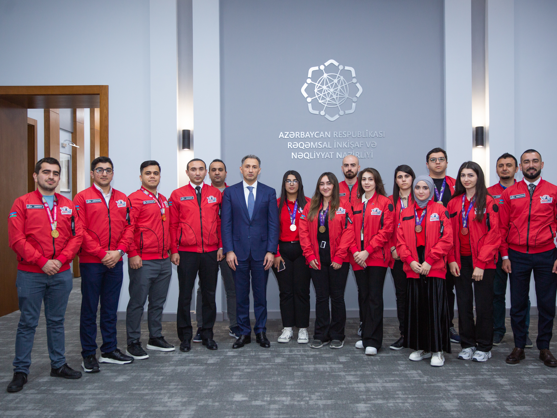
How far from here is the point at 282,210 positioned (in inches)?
146

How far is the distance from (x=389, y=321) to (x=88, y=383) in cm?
309

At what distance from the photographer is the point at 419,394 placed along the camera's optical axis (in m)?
2.53

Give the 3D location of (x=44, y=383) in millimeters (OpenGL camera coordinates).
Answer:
(-1703, -1274, -2823)

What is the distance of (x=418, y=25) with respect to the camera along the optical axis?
469 centimetres

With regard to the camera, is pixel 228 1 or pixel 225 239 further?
pixel 228 1

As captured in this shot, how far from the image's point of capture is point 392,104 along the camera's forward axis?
471cm

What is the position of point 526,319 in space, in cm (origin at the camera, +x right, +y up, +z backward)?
(223, -99, -338)

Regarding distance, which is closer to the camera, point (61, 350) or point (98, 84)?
point (61, 350)

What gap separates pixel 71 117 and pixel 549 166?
29.9 ft

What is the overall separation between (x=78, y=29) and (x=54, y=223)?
316 centimetres

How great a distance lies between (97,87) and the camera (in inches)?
187

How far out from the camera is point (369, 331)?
330cm

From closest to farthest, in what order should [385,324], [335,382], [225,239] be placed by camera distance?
1. [335,382]
2. [225,239]
3. [385,324]

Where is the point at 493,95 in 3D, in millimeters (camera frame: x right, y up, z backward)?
(2624, 1377, -4595)

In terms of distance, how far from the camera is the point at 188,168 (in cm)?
362

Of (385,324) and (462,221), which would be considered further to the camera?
(385,324)

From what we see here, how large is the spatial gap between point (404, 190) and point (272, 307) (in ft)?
7.61

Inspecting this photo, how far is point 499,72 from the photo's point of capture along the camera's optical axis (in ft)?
15.1

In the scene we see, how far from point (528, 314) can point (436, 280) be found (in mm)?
1194

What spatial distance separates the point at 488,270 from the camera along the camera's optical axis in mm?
3046

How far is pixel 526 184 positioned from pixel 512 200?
17cm

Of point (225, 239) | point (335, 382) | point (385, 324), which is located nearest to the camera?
point (335, 382)
